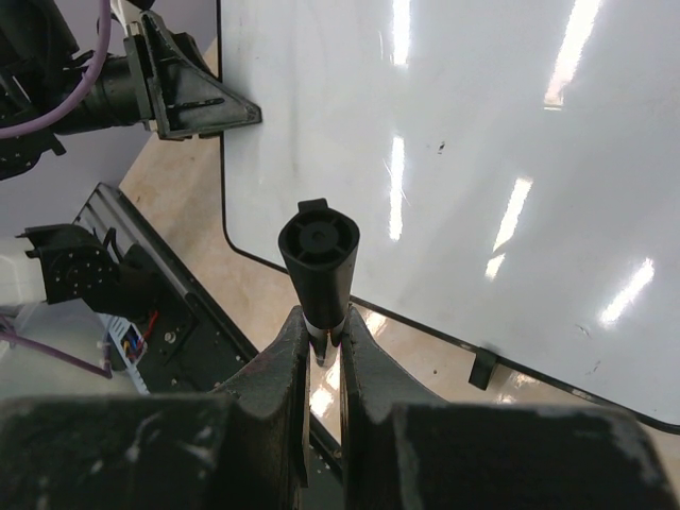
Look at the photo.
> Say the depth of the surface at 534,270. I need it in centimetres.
roughly 25 centimeters
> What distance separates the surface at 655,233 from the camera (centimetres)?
roughly 20 centimeters
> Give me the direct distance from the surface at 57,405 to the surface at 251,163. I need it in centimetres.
roughly 39 centimeters
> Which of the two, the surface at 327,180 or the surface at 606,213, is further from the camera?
the surface at 327,180
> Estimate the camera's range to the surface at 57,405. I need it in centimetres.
roughly 3 centimeters
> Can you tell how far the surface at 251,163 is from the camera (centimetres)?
roughly 41 centimeters
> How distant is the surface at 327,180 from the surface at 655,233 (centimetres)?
roughly 23 centimeters
